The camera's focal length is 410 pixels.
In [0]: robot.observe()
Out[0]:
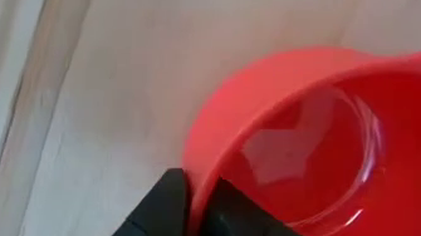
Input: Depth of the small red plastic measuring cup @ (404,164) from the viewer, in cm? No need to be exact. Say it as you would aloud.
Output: Fourteen centimetres.
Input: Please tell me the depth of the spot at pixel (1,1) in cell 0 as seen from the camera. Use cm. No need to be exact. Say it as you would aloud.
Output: Eleven centimetres.
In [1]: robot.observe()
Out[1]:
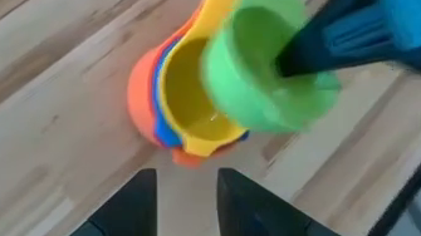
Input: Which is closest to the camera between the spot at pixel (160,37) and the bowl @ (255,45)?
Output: The bowl @ (255,45).
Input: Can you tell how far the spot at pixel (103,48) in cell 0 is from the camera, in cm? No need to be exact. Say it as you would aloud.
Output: Twelve centimetres.
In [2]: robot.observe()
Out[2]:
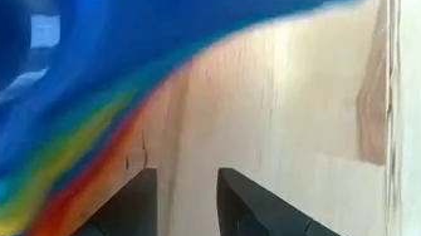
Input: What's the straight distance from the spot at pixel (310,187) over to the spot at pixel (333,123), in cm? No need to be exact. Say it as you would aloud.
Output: Three centimetres.
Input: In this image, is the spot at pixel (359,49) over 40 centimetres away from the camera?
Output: No.
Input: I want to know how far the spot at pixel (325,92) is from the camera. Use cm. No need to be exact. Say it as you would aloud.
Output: Seventeen centimetres.
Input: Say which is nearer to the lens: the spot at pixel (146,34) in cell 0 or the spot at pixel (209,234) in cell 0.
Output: The spot at pixel (209,234) in cell 0.
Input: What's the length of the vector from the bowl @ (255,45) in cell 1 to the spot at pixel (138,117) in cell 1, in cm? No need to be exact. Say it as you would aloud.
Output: Ten centimetres.
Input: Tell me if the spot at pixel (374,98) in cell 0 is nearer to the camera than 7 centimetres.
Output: No.
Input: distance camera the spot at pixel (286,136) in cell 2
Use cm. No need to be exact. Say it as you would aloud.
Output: Sixteen centimetres.
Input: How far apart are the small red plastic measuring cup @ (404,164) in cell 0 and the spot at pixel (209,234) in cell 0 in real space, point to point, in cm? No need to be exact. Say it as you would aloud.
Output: Eight centimetres.
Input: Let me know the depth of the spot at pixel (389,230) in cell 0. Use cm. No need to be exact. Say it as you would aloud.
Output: Fourteen centimetres.
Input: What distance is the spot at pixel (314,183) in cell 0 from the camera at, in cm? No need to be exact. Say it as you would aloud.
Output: Fourteen centimetres.
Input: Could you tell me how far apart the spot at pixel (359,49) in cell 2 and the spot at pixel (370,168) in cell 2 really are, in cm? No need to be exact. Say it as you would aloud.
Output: Five centimetres.
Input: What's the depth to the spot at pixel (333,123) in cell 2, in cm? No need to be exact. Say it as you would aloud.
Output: Seventeen centimetres.
